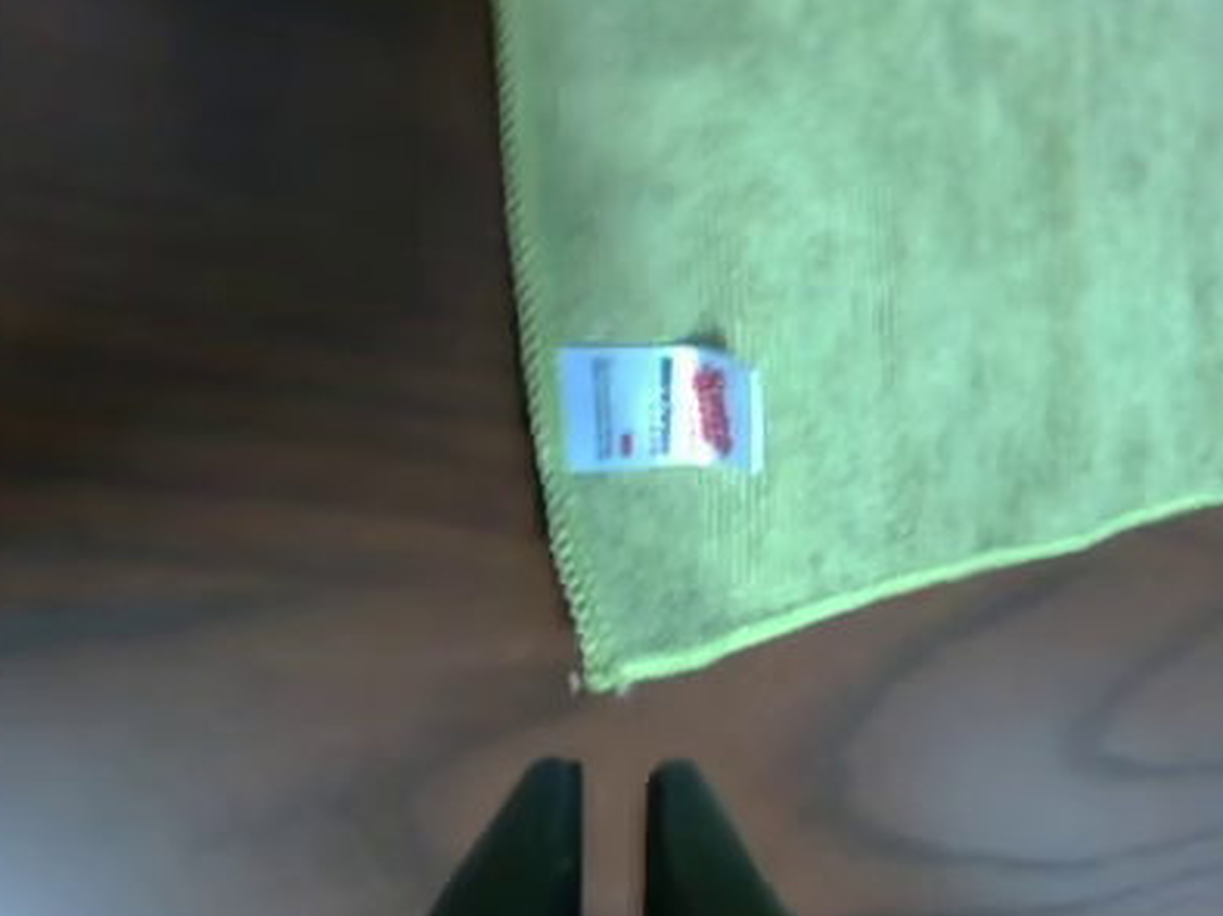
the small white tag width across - 22 millimeters
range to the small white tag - 180 millimeters
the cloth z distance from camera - 215 millimeters
